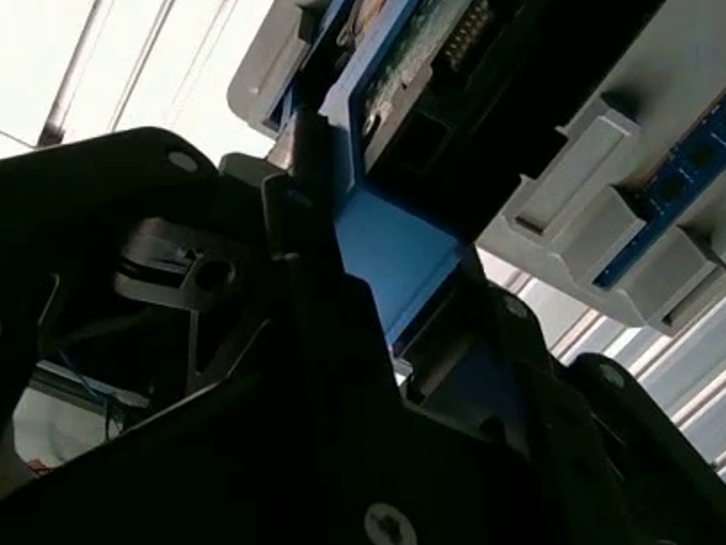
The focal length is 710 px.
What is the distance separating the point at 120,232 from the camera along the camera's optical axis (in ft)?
0.32

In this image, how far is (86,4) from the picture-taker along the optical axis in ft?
0.77

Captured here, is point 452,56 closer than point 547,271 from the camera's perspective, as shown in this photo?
Yes

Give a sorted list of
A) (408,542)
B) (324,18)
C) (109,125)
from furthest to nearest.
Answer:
(109,125), (324,18), (408,542)

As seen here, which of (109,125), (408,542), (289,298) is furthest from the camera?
(109,125)

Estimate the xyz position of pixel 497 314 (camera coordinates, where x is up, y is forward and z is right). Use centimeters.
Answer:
(-0.7, 11.5, 2.1)

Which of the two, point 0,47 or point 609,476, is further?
point 0,47

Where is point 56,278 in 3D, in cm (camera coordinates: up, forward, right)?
(-0.1, 8.8, -4.0)

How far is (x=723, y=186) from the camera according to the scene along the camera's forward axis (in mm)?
278

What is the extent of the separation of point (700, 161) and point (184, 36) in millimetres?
189

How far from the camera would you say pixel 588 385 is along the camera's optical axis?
116mm

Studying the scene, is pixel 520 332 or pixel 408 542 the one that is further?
pixel 520 332

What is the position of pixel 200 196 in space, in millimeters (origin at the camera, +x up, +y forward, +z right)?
(11, 105, -25)

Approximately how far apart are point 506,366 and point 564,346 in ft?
0.78

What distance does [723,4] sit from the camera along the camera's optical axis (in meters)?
0.24

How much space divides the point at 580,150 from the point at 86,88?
183 millimetres

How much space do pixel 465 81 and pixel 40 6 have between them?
0.631 feet

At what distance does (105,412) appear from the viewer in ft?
3.93

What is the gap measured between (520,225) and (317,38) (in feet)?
0.35

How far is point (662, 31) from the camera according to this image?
244 millimetres

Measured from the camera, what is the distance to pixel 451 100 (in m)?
0.11

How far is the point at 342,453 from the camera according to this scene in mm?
70
